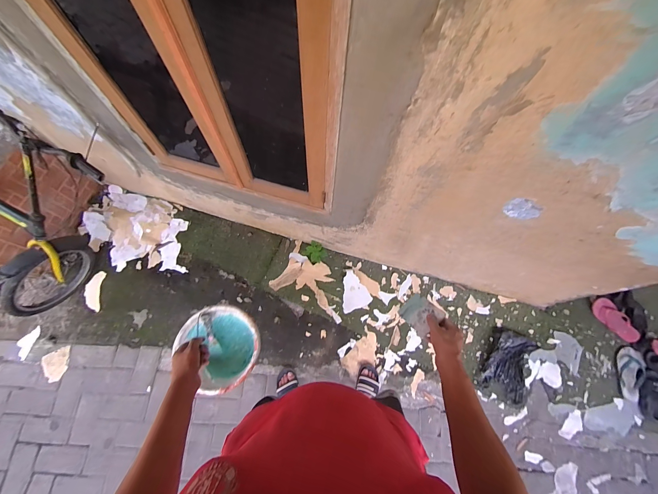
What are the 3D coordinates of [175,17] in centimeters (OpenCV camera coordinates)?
(-31.3, -47.1, 56.9)

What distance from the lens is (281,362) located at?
1437mm

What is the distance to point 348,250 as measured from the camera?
1.53m

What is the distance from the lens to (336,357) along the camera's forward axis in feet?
4.77

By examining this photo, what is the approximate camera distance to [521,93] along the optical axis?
0.52m

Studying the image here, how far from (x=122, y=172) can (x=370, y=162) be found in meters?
1.31

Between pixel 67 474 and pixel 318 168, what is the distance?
79.53 inches

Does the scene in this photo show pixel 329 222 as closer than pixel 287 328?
Yes

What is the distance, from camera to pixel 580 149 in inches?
23.22

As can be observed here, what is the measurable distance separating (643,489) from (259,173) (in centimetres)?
232.0

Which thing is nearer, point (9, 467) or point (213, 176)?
point (213, 176)

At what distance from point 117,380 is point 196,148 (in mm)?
1424

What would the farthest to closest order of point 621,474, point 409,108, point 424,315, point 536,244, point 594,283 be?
point 621,474 > point 594,283 > point 536,244 > point 424,315 > point 409,108

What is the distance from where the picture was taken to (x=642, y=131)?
0.52 m

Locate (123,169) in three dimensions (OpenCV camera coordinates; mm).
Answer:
(-1015, -383, 1372)

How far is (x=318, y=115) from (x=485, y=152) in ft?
1.36

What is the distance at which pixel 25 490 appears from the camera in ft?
4.73

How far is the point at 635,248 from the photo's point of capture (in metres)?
0.85

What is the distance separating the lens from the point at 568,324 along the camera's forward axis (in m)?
1.48

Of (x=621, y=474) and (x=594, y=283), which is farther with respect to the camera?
(x=621, y=474)

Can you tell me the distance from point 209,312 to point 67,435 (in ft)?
4.69

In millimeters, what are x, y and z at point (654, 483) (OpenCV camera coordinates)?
(1581, 1151, 1351)

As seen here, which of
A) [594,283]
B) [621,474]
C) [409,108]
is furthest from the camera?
[621,474]
